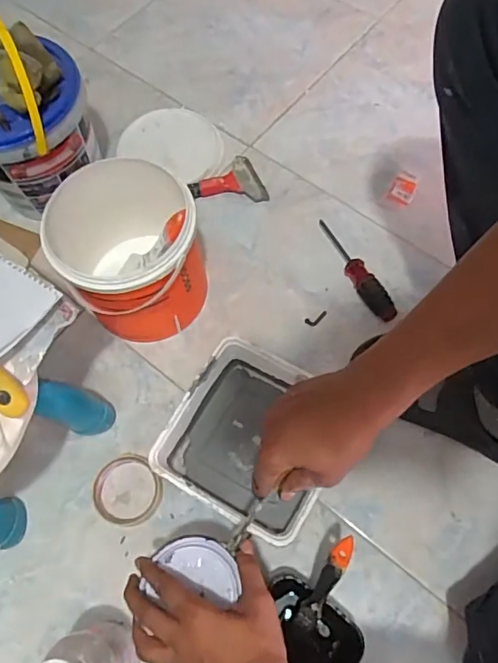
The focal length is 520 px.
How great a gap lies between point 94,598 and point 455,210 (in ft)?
1.97

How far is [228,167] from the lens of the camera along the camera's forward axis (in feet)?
2.85

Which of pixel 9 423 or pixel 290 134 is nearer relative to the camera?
pixel 9 423

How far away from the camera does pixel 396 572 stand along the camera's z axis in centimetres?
62.6

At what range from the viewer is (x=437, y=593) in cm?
61.6

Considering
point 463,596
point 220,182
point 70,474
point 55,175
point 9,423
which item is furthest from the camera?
point 220,182

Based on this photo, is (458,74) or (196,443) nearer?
(458,74)

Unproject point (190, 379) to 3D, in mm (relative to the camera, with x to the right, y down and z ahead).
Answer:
(-82, 66, 728)

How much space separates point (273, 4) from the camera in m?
1.04

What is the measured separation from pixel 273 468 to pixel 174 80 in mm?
781

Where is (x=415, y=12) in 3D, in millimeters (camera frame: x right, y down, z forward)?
(312, -599, 985)

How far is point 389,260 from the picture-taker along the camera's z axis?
794mm

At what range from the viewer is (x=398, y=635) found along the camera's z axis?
1.967ft

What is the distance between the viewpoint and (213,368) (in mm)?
671

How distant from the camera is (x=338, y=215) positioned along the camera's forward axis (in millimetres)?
825

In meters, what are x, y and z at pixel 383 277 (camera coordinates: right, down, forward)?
(0.202, -0.081, 0.788)

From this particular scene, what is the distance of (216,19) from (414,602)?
3.369ft

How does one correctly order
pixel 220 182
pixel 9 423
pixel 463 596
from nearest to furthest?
pixel 9 423 < pixel 463 596 < pixel 220 182

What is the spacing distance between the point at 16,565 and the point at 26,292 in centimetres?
35.3

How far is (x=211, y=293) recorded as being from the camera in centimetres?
77.7

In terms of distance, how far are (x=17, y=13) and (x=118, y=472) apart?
936mm

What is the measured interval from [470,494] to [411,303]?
0.27 m

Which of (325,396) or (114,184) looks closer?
(325,396)
